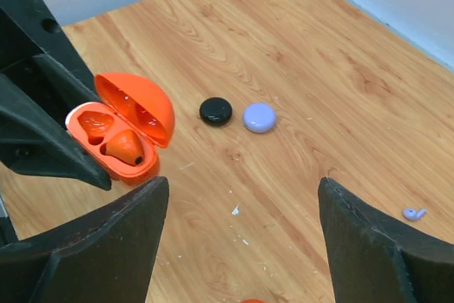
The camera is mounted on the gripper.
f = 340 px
Operator: If the camera's view of one object were obstructed by the other after lining them up, which would be getting obstructed, the black disc or the orange earbud at (x=125, y=148)?
Robot: The black disc
Operator: If the gripper must move away from the black disc, should it shift left or right in this view?
Robot: Right
Operator: Suppose the orange earbud at (x=125, y=148) gets bumped leftward in the photo. Does that move it toward the centre?
Robot: No
Operator: If depth is the z coordinate along the optical axis, pointing away from the lens, is the depth of the orange earbud at (x=125, y=148) higher than that of the black disc?
Robot: No
